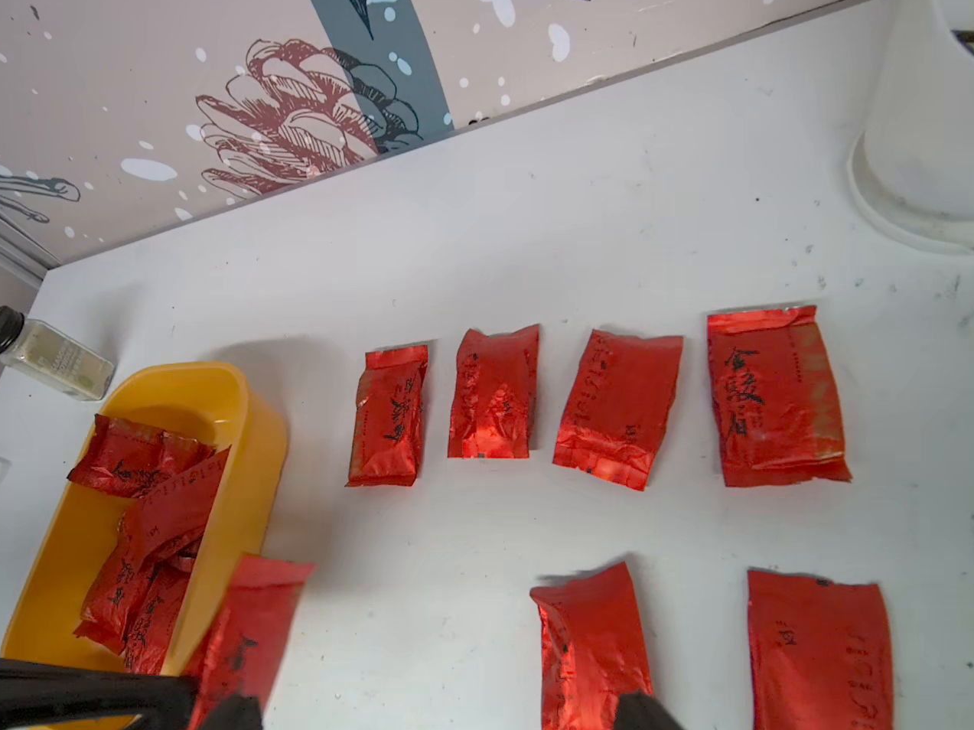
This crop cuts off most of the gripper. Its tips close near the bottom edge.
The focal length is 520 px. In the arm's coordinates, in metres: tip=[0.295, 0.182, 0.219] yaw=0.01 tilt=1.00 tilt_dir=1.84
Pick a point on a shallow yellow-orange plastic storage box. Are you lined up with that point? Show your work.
Shallow yellow-orange plastic storage box: at (197, 400)
Spot straight below the gripper: (576, 719)
Offset right in the image ≈ -0.286 m
Offset up in the image ≈ 0.220 m
Image right, in the arm's axes = (cos(yaw), sin(yaw)) = (cos(0.01), sin(0.01)) = (1.000, 0.010)
Image up, in the arm's axes = (-sin(yaw), cos(yaw)) = (-0.010, 1.000)
Move = offset right × image right + offset up × image up = -0.286 × (1.000, 0.010) + 0.220 × (-0.010, 1.000) = (-0.288, 0.217) m
New position = tip + move = (0.295, 0.182) + (-0.288, 0.217) = (0.007, 0.399) m
Length of the move = √((-0.288)² + 0.217²) = 0.361 m
Lined up (within 0.02 m)? 0.361 ≥ 0.02, so no
